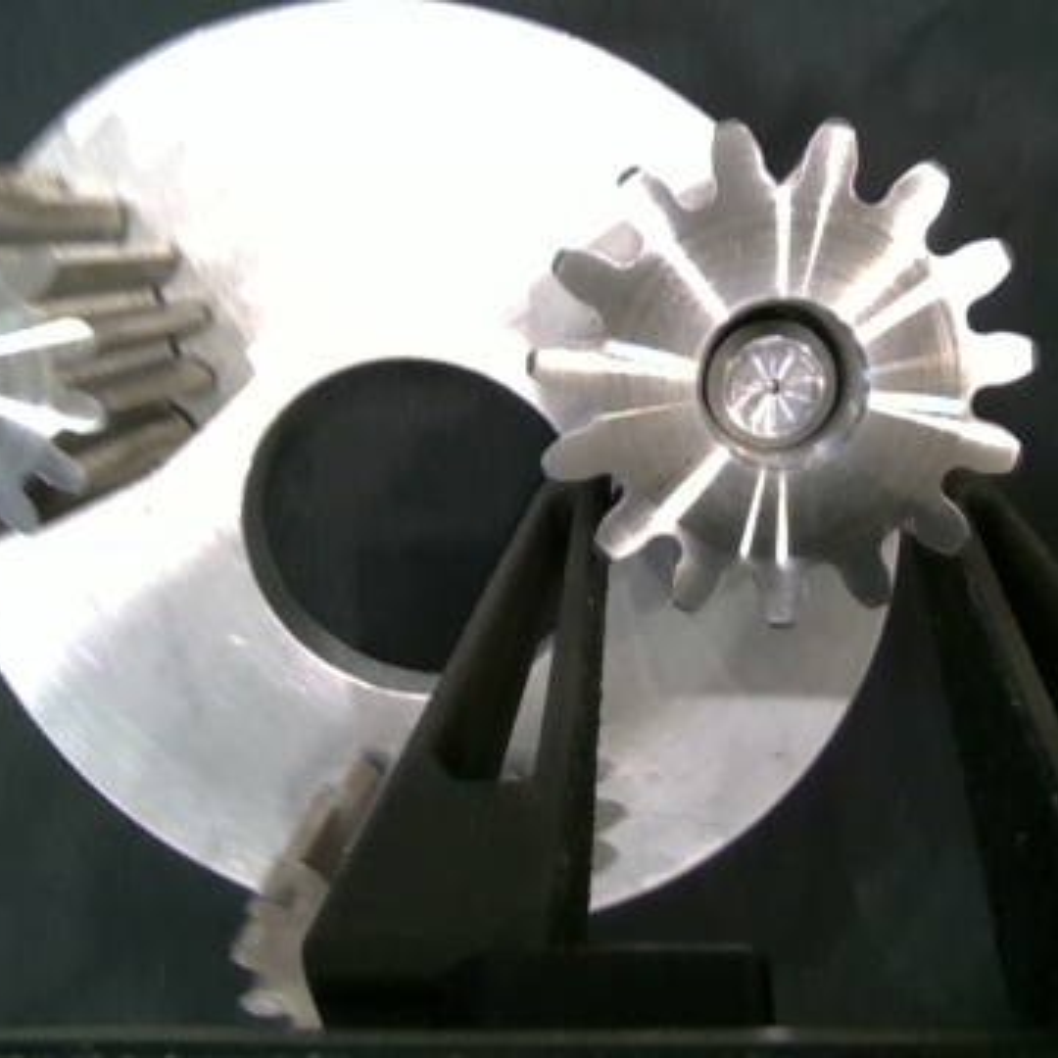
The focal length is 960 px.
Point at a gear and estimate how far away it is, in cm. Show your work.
Position in the image: (780, 377)
Endpoints: (632, 172), (902, 528)
Apparent size = sqrt((902 - 632)^2 + (528 - 172)^2) = 447 px
Actual size: about 4.4 cm
Depth = focal length * actual size / apparent size = 960 * 4.4 / 447 = 9.4 cm
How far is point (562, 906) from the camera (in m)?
0.072
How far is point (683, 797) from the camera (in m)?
0.147
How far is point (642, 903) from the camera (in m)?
0.161
